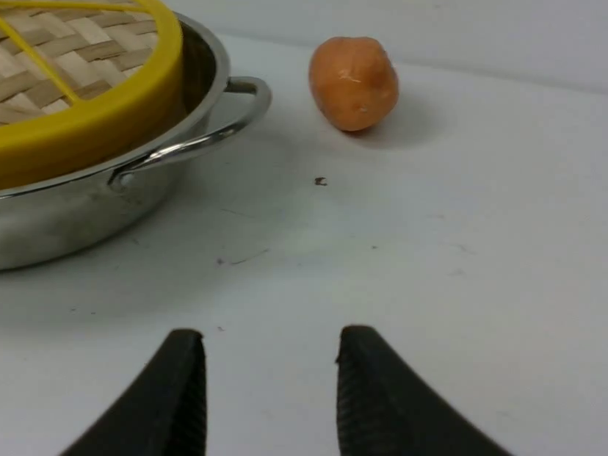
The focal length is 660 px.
**can you tell me if the potato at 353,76 is down or up from the pot at 14,227 in the picture?
(A) down
(B) up**
(B) up

**Across the image, toward the lid, which way does the potato need to go? Left or right?
(A) right
(B) left**
(B) left

**If the robot picked up the potato, which horizontal direction would it need to carry it to reach the pot at 14,227?
(A) left
(B) right**
(A) left

**To be placed on the lid, does the pot at 14,227 have to go down or up in the frame?
(A) down
(B) up**
(B) up

**Is the potato narrow enough for a 0.08 m grip?
(A) No
(B) Yes**
(B) Yes

